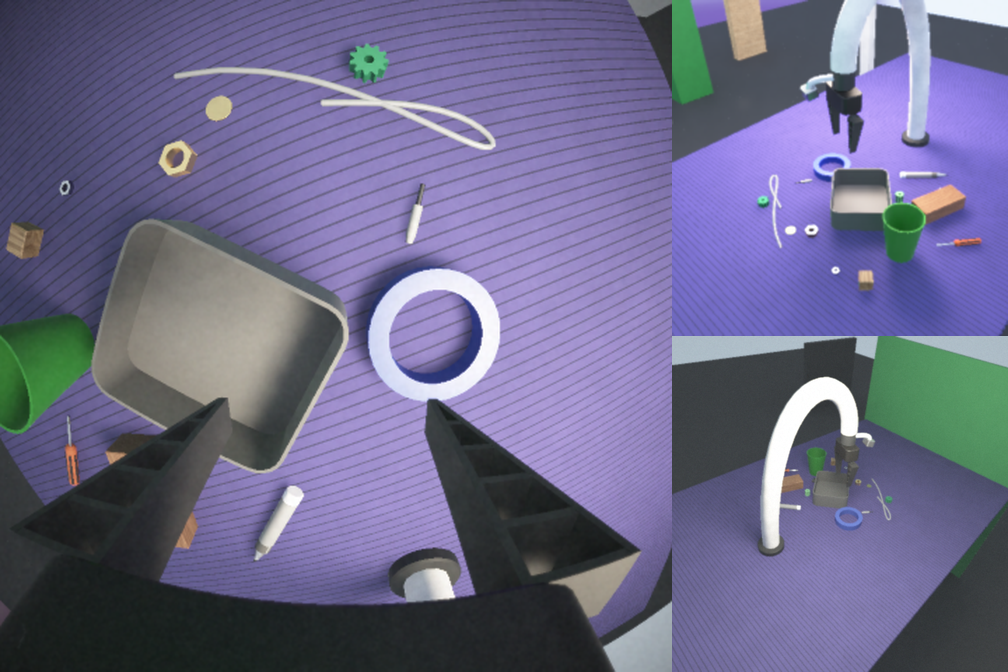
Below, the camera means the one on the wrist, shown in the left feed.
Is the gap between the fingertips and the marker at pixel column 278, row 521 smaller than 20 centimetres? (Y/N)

N

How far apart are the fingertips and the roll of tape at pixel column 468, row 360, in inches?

6.7 inches

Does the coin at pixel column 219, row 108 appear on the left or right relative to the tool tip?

left

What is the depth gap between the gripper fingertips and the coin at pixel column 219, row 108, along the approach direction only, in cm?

13.5 centimetres

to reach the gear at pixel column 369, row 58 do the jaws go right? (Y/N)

Y

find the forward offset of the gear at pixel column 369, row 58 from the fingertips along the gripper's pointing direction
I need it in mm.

129 millimetres

